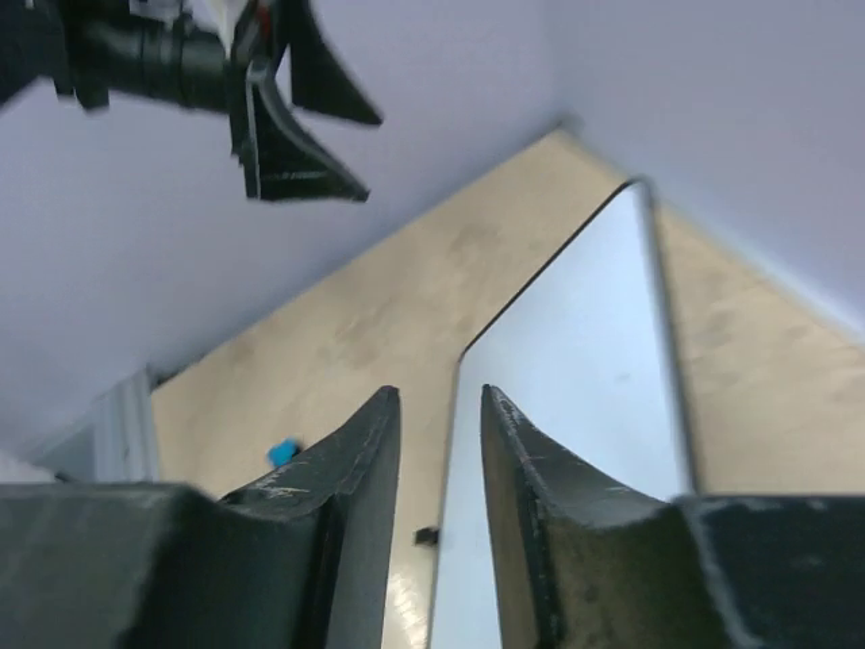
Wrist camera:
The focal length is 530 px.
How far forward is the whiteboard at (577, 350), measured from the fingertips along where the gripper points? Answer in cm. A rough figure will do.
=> 15 cm.
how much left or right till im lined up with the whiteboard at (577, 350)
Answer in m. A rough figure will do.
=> Right by 0.09 m.
